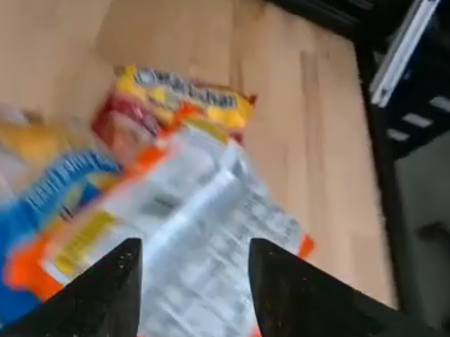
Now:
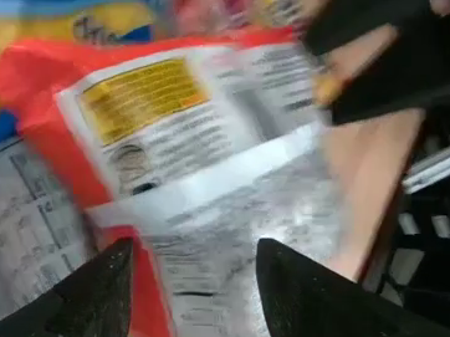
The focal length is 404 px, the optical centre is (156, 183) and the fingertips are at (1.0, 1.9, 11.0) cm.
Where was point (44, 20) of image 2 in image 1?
[46, 224]
